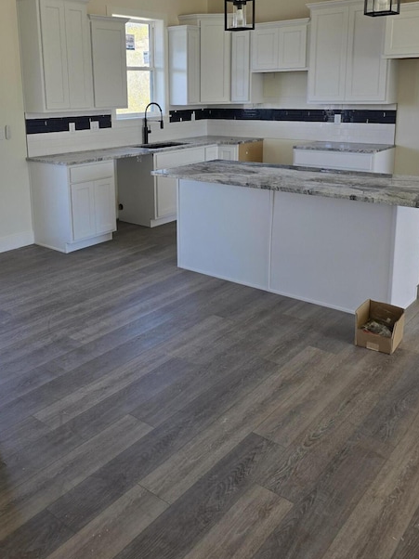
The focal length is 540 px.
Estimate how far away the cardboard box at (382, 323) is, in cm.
321.1
